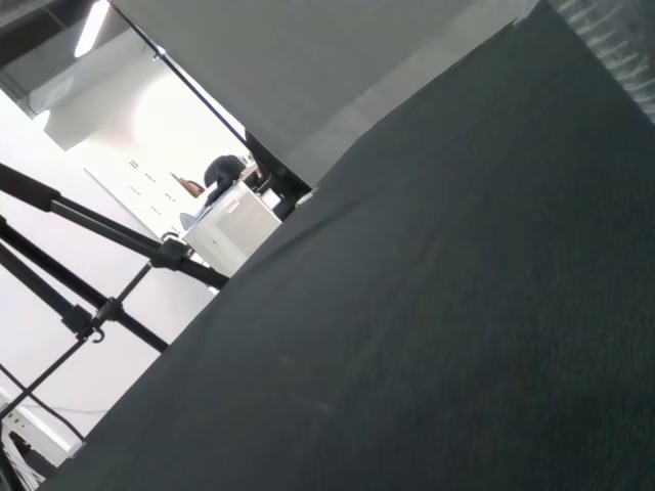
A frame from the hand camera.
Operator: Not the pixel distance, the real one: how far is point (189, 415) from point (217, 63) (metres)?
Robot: 1.991
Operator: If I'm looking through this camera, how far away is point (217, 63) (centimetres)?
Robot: 222.2
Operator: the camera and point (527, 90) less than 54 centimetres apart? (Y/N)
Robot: Y
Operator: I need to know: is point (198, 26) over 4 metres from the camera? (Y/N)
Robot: N
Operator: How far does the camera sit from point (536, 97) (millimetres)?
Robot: 391
